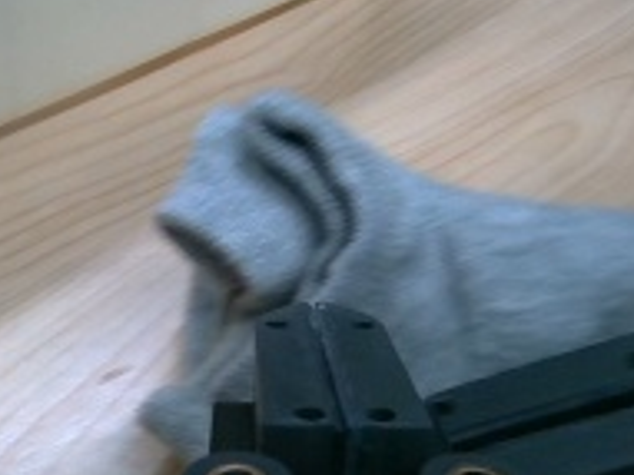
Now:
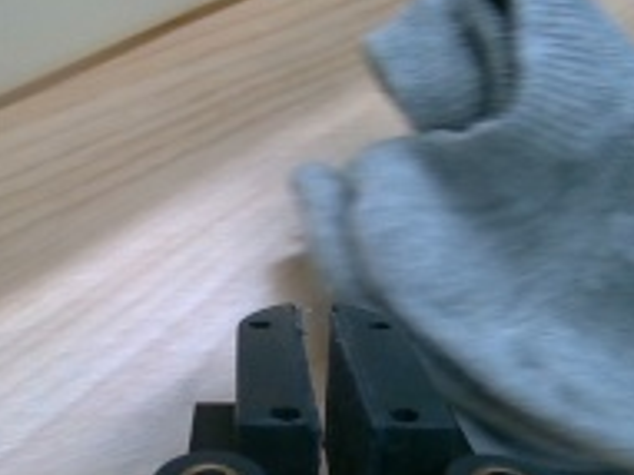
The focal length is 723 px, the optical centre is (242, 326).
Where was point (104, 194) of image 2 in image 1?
out of view
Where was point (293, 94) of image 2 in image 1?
[118, 210]
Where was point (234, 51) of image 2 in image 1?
[57, 164]
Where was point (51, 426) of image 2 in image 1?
out of view
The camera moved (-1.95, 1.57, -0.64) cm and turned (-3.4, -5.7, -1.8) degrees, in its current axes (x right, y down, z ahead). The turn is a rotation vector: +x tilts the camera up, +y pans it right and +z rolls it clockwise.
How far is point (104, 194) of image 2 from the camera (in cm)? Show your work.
Same point in image 1: out of view, so can't triangulate
Depth ≈ 14.3 cm
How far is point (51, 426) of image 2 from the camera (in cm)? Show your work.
Same point in image 1: out of view, so can't triangulate
Depth ≈ 11.5 cm
